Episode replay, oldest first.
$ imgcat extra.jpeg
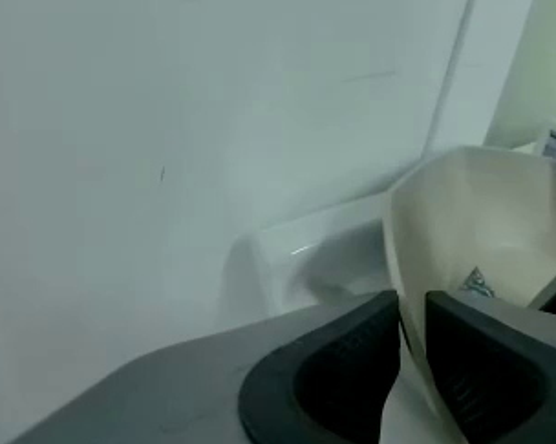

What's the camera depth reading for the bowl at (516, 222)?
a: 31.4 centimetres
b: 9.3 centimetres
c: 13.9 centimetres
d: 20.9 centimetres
d
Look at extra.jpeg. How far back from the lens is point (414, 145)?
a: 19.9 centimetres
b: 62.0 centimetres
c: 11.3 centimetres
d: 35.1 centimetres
a
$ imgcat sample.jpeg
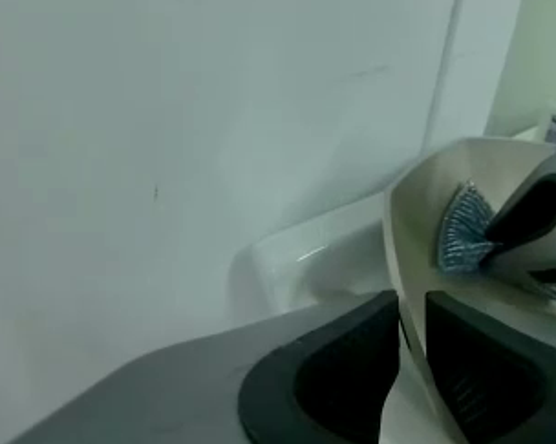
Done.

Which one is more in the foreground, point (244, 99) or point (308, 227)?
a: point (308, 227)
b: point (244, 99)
b
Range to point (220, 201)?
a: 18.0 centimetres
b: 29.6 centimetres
a
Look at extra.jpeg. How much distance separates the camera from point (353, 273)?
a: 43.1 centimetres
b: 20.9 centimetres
b
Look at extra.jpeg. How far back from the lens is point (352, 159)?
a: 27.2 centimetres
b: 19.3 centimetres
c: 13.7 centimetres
b
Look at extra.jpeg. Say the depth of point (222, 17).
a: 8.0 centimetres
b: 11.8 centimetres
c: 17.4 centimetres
b
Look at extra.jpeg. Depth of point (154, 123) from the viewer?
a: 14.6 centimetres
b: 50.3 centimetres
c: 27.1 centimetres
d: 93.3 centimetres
a
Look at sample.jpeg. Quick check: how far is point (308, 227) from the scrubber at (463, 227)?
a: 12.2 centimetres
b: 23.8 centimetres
a
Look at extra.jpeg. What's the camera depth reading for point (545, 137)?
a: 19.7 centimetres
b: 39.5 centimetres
a
